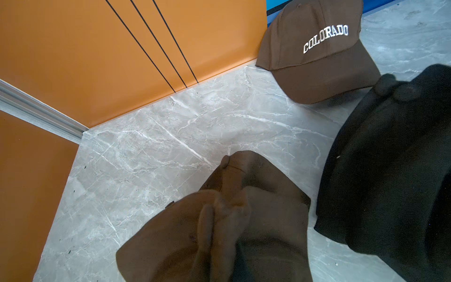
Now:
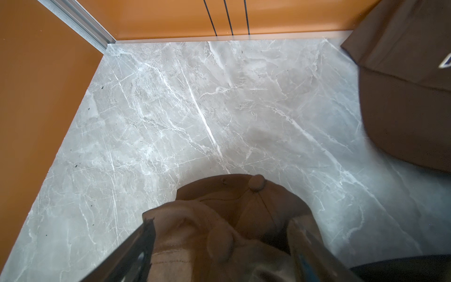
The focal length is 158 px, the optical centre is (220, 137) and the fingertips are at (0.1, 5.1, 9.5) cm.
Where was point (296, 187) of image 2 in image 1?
[270, 153]
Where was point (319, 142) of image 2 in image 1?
[270, 119]
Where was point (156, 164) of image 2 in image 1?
[157, 200]
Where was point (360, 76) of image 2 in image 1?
[273, 75]
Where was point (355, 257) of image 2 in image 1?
[324, 171]
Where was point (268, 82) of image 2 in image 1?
[222, 102]
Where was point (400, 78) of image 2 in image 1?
[291, 66]
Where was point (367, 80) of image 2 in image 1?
[278, 74]
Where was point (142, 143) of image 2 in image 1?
[138, 191]
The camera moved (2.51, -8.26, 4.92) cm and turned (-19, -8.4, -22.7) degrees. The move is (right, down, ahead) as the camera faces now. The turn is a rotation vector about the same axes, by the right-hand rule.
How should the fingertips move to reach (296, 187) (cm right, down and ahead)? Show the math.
Same point in image 1: (270, 153)
Lens distortion: small
With the camera's turn undone = (270, 153) rotated by (19, 8.4, 22.7) degrees = (296, 125)
Shift in y = 125 - 187 = -62 px
Pixels from centre = 125 - 137 = -12 px
Depth = (focal length * move down - pixels from centre * move ahead) / shift = (158 * (-8.26) - (-12) * 4.92) / (-62) = (-1305.08 - (-59.04)) / (-62) = -1246.04 / (-62) = 20.1 cm
Right of the camera: about 9.7 cm
Down from the camera: about 5.9 cm
From the fingertips = (right, down, depth) - fingertips = (9.7, 5.9, 20.1) - (0.1, 5.1, 9.5) = (9.6, 0.8, 10.6) cm
If I closed now, would that point be between the fingertips? no
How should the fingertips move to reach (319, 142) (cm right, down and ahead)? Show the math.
Same point in image 1: (270, 119)
Lens distortion: small
With the camera's turn undone = (270, 119) rotated by (19, 8.4, 22.7) degrees = (316, 90)
Shift in y = 90 - 142 = -52 px
Pixels from centre = 90 - 137 = -47 px
Depth = (focal length * move down - pixels from centre * move ahead) / shift = (158 * (-8.26) - (-47) * 4.92) / (-52) = (-1305.08 - (-231.24)) / (-52) = -1073.84 / (-52) = 20.7 cm
Right of the camera = (x - centre x) * depth / focal length = (319 - 220) * 20.7 / 158 = 13.0 cm
Down from the camera = (y - centre y) * depth / focal length = (142 - 137) * 20.7 / 158 = 0.7 cm
From the fingertips = (right, down, depth) - fingertips = (13.0, 0.7, 20.7) - (0.1, 5.1, 9.5) = (12.9, -4.4, 11.2) cm
If I closed now, would that point be between the fingertips? no
